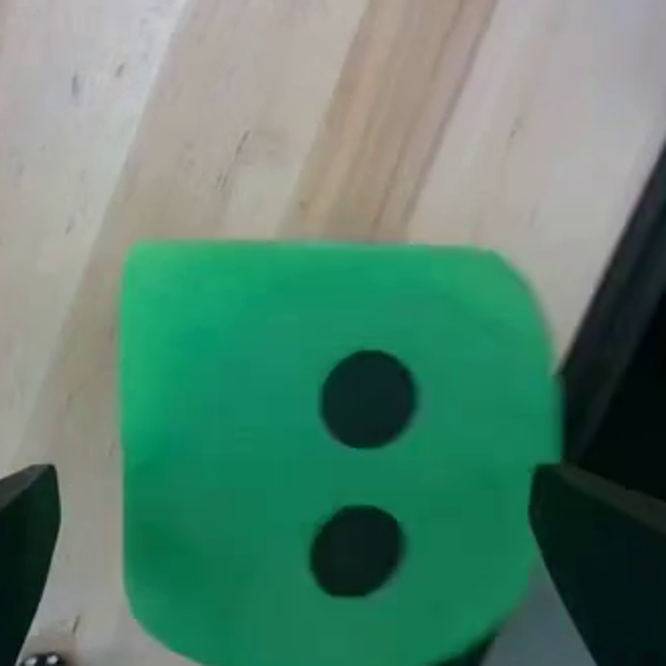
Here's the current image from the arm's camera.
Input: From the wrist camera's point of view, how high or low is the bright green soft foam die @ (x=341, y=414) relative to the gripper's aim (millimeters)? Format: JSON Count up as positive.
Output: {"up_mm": 12}
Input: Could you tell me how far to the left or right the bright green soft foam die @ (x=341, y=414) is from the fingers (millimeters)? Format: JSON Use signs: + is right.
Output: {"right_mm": 7}
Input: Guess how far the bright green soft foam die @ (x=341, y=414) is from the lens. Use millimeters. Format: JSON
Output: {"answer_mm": 109}
